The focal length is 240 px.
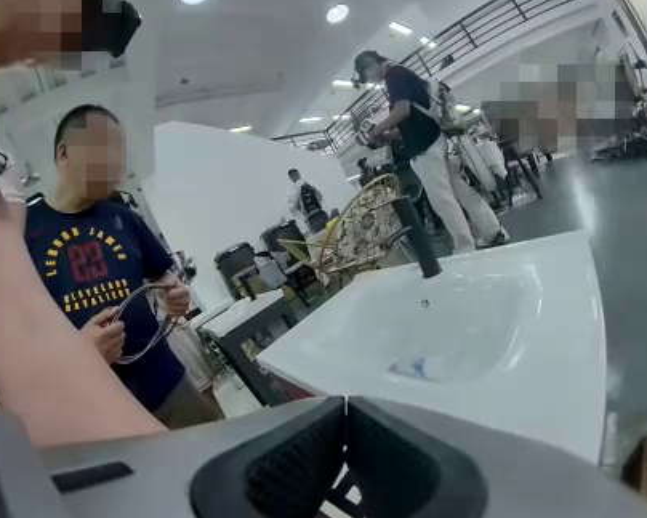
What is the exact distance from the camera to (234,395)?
6.971 feet

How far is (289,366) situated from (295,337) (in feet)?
0.46

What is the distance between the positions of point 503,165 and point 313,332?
2592mm

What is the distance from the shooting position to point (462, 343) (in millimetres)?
352

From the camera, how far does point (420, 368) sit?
0.34 m

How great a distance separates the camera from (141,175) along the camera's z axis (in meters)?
2.75

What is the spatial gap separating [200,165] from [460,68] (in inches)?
198.67

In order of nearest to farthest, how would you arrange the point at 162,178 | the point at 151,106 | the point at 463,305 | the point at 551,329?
1. the point at 551,329
2. the point at 463,305
3. the point at 151,106
4. the point at 162,178

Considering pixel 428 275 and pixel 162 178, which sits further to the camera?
pixel 162 178

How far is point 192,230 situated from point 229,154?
1.49m

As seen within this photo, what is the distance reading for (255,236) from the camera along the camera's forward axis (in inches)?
146.58

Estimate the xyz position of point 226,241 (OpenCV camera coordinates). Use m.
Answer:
(-1.432, -0.273, 3.495)

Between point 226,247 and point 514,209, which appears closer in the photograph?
point 514,209

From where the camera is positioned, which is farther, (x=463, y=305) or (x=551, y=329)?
(x=463, y=305)

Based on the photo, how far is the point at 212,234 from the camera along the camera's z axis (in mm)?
3404

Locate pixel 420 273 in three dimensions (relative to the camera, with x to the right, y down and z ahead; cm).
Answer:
(21.5, 3.0, 51.2)

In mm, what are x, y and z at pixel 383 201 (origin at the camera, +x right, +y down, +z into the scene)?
(227, -224, 903)

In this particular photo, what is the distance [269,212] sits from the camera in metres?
3.95

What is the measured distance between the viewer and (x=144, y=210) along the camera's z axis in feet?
10.10

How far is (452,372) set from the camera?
315 mm

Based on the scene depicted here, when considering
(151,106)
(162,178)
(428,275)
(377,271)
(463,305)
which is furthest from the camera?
(162,178)

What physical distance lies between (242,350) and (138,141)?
2.49m

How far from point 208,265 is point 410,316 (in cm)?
334.4
